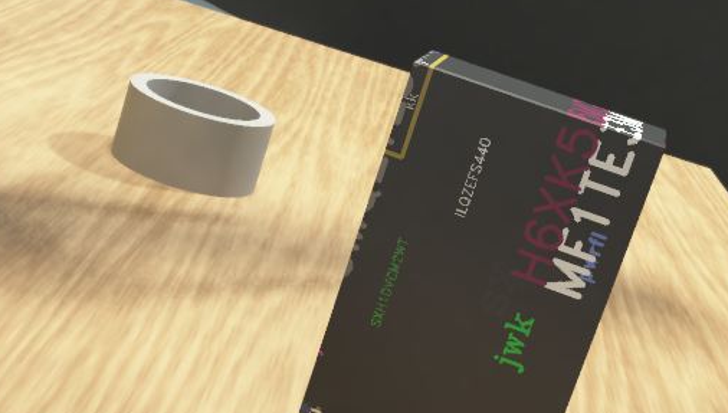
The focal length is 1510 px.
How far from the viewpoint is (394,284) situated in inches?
22.49

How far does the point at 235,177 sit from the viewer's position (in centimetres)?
94.3

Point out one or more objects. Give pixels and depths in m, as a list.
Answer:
- box (469, 300): 0.567 m

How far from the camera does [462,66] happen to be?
1.879ft

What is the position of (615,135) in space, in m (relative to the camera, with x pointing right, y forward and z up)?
(0.089, 0.544, 0.025)

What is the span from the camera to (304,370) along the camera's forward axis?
71.2 cm

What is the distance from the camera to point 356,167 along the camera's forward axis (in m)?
1.13

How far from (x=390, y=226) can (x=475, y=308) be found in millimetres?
44

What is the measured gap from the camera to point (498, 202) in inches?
21.94

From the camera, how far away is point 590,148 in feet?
1.79

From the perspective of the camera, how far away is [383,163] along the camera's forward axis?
0.56m

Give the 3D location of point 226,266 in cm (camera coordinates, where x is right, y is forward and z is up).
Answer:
(-7.4, 81.9, -3.3)
